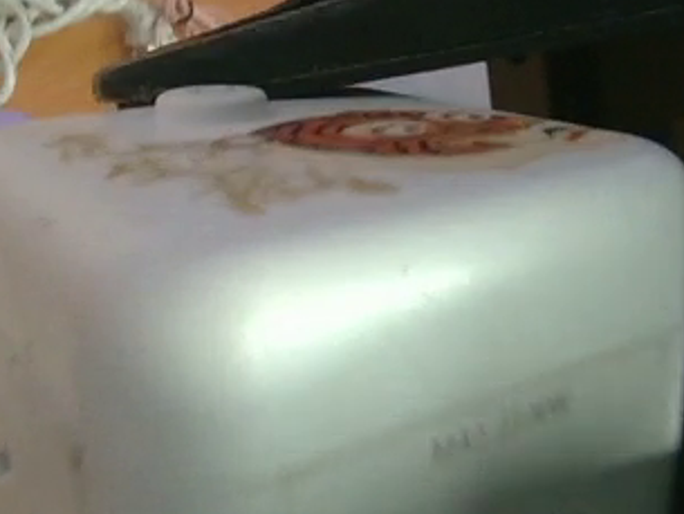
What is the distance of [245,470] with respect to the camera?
63mm

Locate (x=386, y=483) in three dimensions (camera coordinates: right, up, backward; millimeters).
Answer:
(3, -16, -65)

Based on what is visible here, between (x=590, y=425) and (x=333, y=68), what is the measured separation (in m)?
0.048

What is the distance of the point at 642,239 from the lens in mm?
72

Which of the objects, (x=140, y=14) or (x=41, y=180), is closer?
(x=41, y=180)

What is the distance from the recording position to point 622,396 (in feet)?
0.250

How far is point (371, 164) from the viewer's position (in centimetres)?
7.0

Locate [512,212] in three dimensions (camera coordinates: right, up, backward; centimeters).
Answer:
(1.2, 0.3, -6.6)

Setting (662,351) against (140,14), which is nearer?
(662,351)

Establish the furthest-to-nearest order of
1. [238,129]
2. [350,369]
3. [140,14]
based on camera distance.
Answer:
1. [140,14]
2. [238,129]
3. [350,369]

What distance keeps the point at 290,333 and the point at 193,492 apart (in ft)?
0.050

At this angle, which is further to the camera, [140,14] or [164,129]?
[140,14]

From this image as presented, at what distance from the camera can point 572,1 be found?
0.317 feet

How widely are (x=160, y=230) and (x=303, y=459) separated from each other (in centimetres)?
1.9

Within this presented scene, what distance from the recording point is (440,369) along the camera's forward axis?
0.209ft

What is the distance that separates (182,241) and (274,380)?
1.2 centimetres

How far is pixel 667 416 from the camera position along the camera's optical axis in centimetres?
8.1

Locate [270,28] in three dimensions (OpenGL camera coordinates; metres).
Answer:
(-0.008, 0.027, -0.102)

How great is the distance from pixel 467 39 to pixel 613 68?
24mm

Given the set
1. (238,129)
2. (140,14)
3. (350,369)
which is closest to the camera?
(350,369)

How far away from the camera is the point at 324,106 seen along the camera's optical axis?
97 mm

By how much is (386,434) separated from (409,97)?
1.93 inches

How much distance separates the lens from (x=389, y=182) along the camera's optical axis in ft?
0.218
